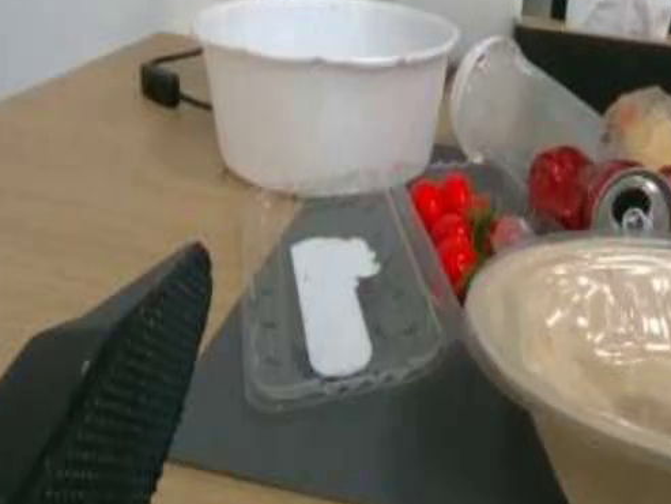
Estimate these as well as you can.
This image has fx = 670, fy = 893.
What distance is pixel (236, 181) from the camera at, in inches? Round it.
21
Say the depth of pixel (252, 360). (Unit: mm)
335
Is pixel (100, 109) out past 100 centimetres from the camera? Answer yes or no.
no
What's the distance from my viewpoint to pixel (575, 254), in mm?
296
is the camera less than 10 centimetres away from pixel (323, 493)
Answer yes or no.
no
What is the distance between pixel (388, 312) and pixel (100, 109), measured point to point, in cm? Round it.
40
